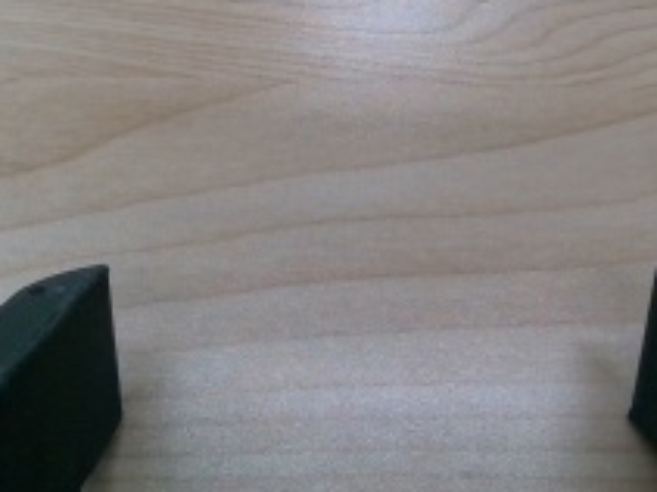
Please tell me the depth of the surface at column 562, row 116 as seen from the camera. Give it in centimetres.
13.2

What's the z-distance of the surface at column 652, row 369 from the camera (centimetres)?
9.1

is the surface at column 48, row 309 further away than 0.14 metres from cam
No.

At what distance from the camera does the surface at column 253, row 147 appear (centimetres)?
12.8

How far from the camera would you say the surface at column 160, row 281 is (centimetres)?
11.4

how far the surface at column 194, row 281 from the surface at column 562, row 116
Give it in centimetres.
7.7

